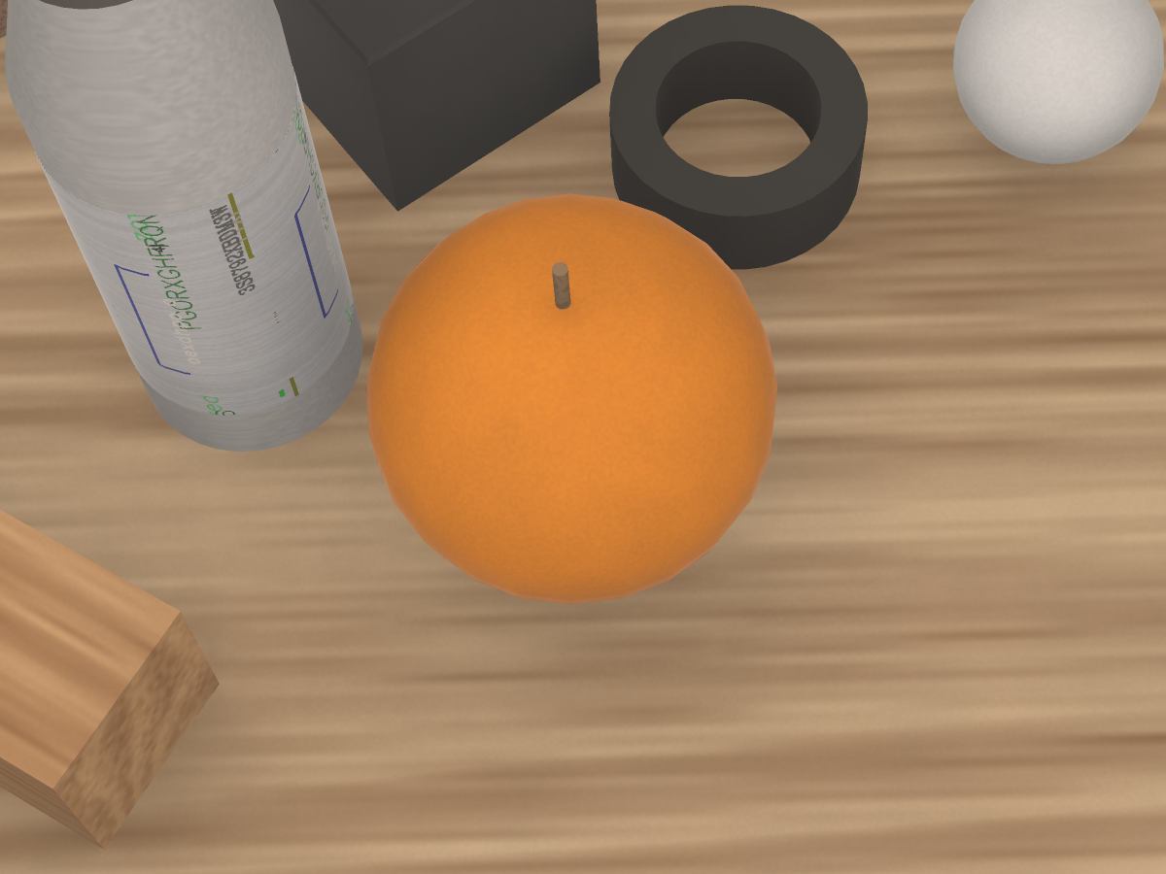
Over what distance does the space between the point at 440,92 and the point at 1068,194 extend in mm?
125

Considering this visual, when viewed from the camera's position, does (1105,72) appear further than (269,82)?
Yes

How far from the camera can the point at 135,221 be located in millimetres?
332

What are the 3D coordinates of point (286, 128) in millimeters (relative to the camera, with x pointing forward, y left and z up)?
(336, 47, 49)

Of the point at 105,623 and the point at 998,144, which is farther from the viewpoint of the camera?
the point at 998,144

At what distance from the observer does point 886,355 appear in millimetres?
407

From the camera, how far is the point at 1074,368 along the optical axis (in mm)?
404

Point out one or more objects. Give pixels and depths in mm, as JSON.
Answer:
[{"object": "ball", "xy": [1058, 74], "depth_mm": 394}]

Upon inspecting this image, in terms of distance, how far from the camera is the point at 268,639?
38.5cm

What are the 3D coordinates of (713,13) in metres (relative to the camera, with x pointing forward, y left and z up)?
(0.422, -0.026, 0.084)

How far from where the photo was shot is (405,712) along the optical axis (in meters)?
0.378

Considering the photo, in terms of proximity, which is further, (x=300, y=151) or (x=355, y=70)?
(x=355, y=70)

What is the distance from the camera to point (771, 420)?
35.9 cm

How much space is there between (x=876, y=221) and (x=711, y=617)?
9.0 cm

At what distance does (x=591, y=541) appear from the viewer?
1.123ft

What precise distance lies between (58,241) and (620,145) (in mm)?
114

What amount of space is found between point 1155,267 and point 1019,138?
0.124 feet

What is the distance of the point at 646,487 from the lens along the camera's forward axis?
1.111ft
